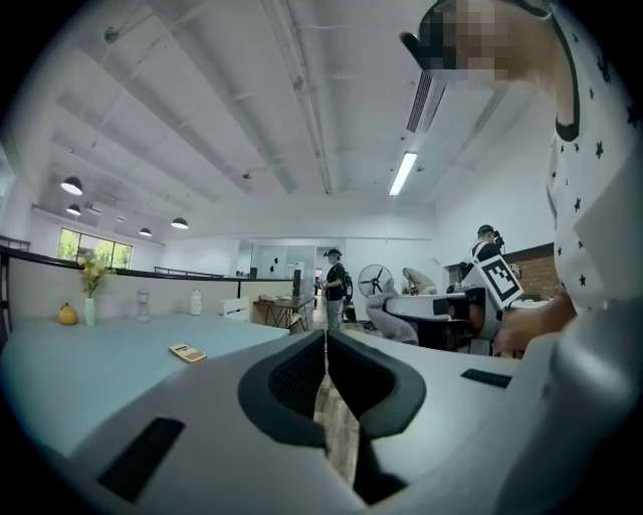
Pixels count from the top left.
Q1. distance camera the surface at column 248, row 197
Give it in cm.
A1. 453.4 cm

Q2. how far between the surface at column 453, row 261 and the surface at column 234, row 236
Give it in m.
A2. 6.062 m

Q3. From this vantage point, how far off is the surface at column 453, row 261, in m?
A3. 2.797 m

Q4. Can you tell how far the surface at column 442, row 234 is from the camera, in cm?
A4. 321.9 cm

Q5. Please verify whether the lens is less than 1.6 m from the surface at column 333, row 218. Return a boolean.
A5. false

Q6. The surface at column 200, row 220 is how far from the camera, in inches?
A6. 183.9 in

